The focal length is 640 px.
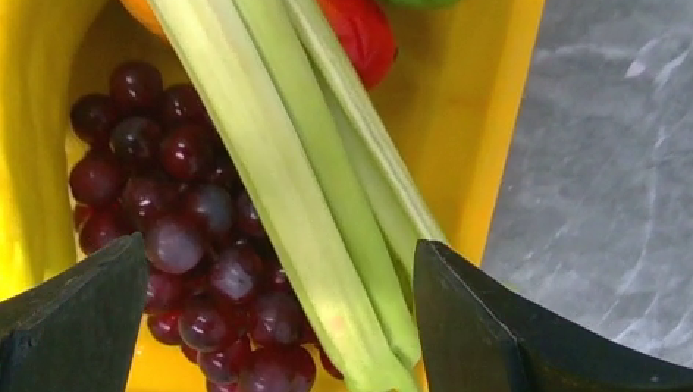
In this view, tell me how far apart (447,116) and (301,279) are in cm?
10.1

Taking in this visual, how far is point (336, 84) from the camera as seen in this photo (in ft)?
0.679

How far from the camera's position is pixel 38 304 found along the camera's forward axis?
0.317 ft

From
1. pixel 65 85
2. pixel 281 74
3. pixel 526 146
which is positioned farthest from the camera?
pixel 526 146

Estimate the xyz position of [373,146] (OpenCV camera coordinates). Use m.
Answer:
(0.009, -0.017, 0.214)

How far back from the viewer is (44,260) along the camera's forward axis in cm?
18.3

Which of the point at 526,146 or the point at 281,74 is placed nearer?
the point at 281,74

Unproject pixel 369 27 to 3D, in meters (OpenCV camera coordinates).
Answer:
(0.008, -0.062, 0.234)

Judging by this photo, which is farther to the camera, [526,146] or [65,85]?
[526,146]

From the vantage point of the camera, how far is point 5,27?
0.591 ft

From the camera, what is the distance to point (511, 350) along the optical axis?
3.28 inches

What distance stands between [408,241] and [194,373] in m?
0.133

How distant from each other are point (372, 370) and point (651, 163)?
0.186 meters

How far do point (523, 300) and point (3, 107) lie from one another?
153 mm

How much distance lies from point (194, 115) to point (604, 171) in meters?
0.199

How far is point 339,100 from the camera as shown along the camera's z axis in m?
0.209

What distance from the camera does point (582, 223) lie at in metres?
0.319

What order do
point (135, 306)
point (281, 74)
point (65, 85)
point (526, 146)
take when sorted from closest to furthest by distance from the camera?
point (135, 306)
point (281, 74)
point (65, 85)
point (526, 146)

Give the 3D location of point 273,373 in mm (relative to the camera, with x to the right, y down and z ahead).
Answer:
(-26, 63, 228)

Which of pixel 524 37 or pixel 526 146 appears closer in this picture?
pixel 524 37

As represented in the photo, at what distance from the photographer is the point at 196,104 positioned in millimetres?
239

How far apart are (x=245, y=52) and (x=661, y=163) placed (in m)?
0.228

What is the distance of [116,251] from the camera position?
0.421 ft
